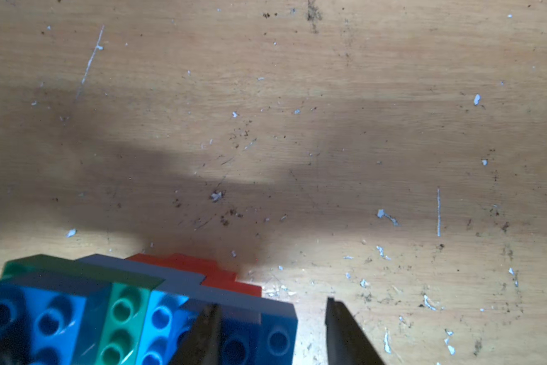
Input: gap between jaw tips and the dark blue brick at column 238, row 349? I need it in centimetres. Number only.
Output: 1.3
